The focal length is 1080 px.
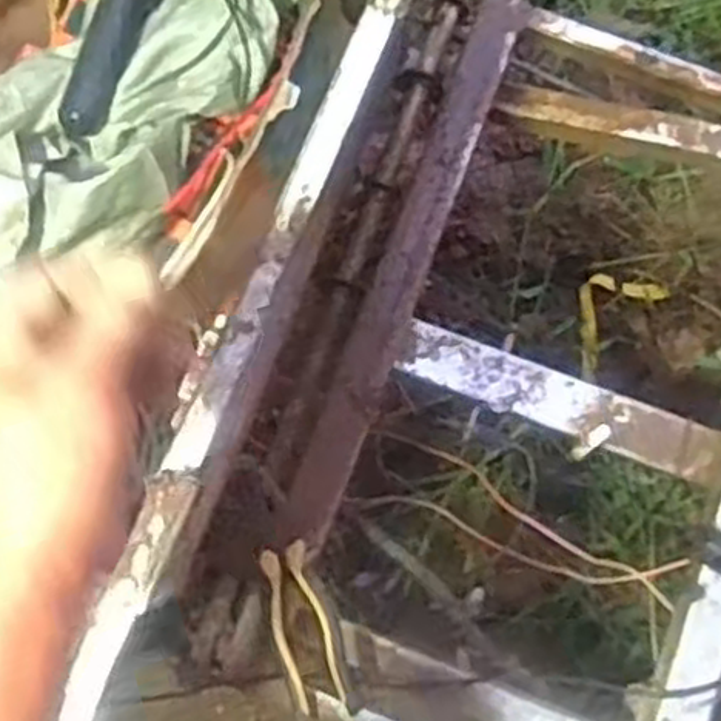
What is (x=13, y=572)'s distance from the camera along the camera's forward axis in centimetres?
38.1

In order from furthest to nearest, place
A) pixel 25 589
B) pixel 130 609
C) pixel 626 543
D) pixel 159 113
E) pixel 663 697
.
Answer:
pixel 626 543, pixel 663 697, pixel 159 113, pixel 130 609, pixel 25 589

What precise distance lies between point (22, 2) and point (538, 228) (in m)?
0.66

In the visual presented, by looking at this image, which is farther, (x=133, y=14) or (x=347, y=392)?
(x=347, y=392)

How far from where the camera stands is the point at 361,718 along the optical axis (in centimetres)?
85.3

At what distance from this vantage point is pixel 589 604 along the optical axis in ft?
3.89

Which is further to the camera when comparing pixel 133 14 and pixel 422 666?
pixel 422 666

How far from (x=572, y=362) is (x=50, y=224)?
0.68 metres

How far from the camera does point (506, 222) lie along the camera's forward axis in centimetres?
124.5

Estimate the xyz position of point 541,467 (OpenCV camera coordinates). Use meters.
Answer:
(0.196, 0.115, 1.184)

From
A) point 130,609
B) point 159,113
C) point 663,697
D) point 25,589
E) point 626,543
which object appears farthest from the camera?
point 626,543

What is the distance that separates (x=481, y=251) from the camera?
1233 millimetres

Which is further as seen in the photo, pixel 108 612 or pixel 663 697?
pixel 663 697

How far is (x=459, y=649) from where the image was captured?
931mm

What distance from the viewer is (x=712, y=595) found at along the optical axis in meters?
0.88

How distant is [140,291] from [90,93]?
416mm

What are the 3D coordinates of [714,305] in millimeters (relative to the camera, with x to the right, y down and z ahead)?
(399, -63, 1220)

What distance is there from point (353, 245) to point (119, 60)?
0.28 m

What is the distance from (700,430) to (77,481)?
70.4 cm

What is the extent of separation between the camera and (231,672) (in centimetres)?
89.4

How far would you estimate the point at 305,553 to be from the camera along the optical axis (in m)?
0.85

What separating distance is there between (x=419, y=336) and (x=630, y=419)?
19.9cm

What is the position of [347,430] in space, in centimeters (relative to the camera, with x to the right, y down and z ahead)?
(-1.1, 5.7, 89.2)
